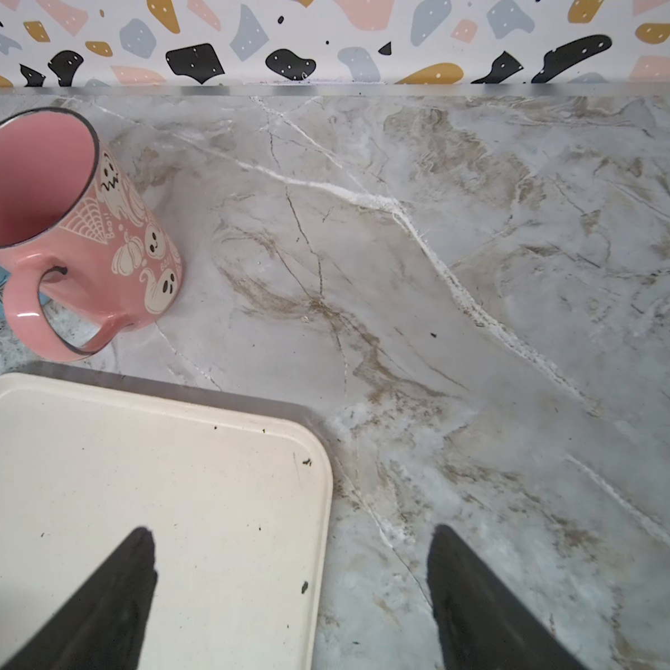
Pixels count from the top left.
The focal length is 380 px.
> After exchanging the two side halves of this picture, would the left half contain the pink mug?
no
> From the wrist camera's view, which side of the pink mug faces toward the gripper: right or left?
right
